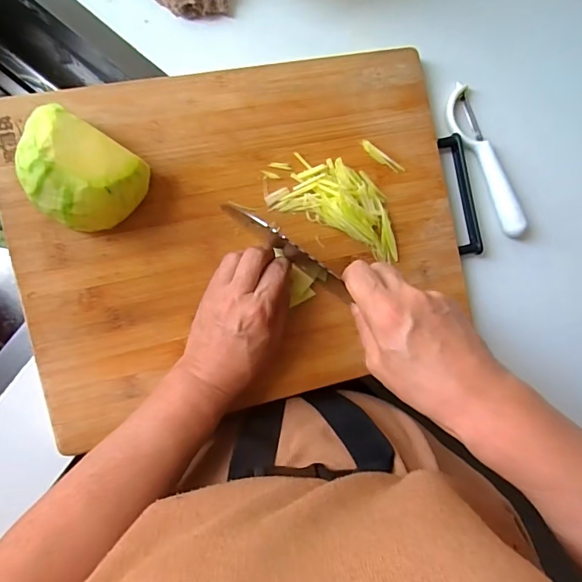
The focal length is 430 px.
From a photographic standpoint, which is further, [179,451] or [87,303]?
[87,303]

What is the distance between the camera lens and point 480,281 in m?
1.18

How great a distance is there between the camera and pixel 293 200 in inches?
15.06

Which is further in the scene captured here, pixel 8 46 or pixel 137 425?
pixel 8 46

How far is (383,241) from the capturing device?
399 millimetres

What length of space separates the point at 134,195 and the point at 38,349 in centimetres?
14.4

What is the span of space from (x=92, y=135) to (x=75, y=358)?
0.572ft

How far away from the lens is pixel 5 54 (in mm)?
524

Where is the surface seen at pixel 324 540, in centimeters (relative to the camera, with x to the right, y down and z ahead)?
(1.6, 12.1, 20.9)

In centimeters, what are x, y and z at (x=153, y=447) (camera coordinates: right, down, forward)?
(-9.4, 10.7, 29.3)

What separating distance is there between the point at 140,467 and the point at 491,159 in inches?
16.28

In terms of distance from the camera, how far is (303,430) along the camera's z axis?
0.35m

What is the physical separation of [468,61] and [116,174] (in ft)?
2.50

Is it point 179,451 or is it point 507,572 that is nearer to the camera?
point 507,572

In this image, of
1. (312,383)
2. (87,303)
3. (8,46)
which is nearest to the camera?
(87,303)

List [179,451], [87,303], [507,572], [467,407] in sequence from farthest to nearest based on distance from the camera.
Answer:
1. [87,303]
2. [179,451]
3. [467,407]
4. [507,572]

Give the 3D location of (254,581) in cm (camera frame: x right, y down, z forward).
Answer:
(-1.6, 12.5, 18.5)

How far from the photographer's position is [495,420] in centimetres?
24.2

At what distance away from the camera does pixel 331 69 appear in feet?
1.28

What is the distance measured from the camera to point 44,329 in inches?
13.55

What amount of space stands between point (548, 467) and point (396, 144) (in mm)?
291

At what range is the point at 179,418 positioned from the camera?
30.8 centimetres

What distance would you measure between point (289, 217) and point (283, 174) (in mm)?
38
